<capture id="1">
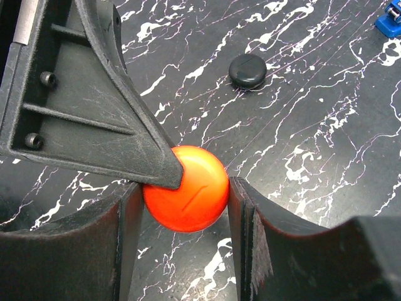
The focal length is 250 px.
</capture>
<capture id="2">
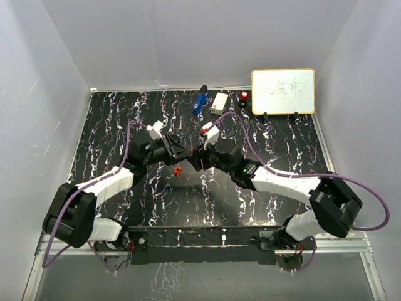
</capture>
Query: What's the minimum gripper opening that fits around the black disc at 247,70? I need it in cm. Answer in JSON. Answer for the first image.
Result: {"answer_cm": 4.8}
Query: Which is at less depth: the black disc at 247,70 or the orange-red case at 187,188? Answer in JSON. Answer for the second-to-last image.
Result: {"answer": "orange-red case"}
